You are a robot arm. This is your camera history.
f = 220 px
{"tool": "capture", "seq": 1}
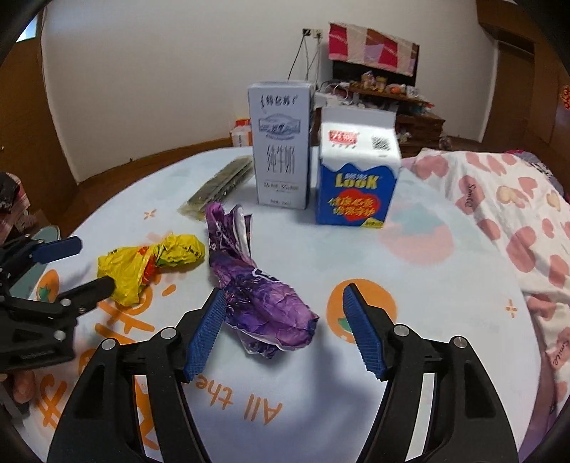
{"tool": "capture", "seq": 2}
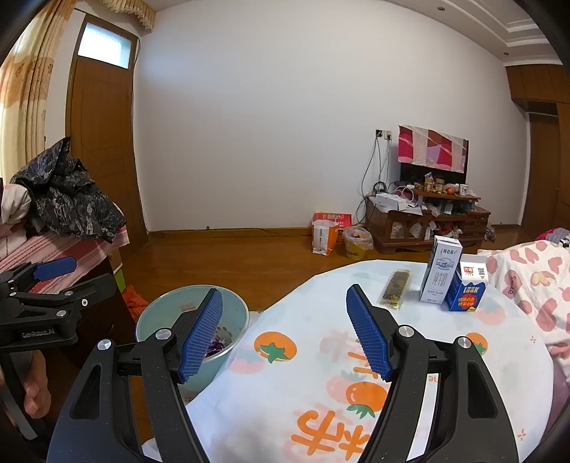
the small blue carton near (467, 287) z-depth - 29 centimeters
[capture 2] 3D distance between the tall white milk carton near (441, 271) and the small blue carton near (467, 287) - 7 centimeters
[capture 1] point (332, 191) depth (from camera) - 19 centimeters
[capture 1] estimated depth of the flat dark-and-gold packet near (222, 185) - 24 centimeters
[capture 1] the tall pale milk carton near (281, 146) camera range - 19 centimeters
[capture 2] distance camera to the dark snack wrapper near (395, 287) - 39 centimeters
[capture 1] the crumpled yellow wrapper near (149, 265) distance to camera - 16 centimeters
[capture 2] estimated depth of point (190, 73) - 159 centimeters
